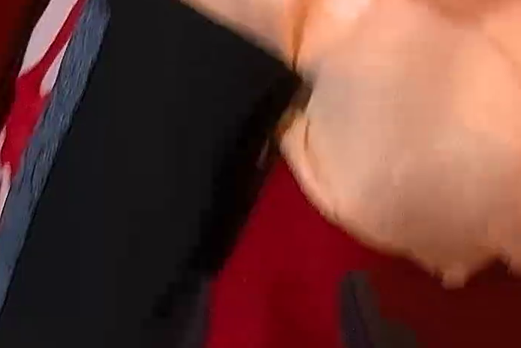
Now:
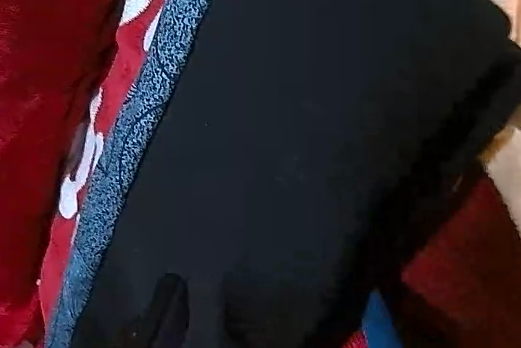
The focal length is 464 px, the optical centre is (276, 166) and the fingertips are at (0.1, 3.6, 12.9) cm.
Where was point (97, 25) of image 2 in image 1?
[0, 78]
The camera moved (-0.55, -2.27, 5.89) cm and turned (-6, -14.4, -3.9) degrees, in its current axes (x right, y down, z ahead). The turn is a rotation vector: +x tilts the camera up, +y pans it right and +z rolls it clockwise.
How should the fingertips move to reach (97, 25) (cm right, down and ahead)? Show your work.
Same point in image 1: (0, 78)
Lens distortion: too large to triangulate
Estimated depth ≈ 28.1 cm
Right of the camera ≈ -11.8 cm
Down from the camera ≈ -9.4 cm
From the fingertips = (right, down, depth) - fingertips = (-11.8, -9.4, 28.1) - (0.1, 3.6, 12.9) = (-11.9, -13.0, 15.2) cm
If I closed now, would that point be between the fingertips? no
